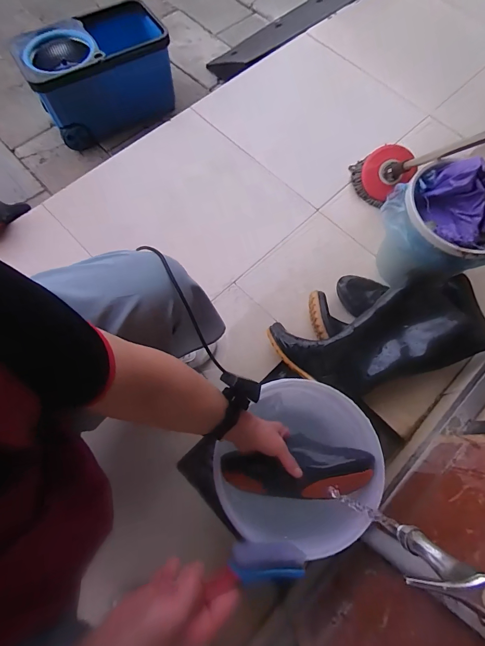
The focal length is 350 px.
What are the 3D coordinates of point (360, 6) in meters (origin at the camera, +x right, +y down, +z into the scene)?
(0.484, -1.301, 1.418)

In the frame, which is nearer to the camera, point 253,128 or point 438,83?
point 253,128

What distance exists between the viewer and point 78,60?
1015 millimetres

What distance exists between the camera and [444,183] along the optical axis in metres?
0.79

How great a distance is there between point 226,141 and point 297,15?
0.91 meters

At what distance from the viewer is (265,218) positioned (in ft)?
3.52

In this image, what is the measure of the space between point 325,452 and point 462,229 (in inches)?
23.38

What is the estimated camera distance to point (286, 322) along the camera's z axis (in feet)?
3.21

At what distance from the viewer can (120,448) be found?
0.78 meters

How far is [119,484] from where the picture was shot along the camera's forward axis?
73.9 centimetres

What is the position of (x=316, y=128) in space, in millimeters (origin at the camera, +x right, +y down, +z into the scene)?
(320, -847, 1500)

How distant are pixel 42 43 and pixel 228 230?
760 millimetres

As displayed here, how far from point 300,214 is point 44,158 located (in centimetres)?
86.2

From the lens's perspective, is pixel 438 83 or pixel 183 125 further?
pixel 438 83

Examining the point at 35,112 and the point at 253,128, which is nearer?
the point at 35,112

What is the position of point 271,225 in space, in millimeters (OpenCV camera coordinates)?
(89, -300, 1068)

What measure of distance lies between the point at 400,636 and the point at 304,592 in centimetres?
29.6

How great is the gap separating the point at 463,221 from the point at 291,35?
1.16 m

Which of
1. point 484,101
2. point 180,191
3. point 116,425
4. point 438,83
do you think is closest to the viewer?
point 116,425

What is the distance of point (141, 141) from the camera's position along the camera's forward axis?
110.7cm

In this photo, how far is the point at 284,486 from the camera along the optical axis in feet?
1.97

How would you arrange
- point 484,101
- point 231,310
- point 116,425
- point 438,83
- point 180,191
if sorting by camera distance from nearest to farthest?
point 116,425 < point 231,310 < point 180,191 < point 484,101 < point 438,83

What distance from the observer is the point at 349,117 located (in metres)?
1.47
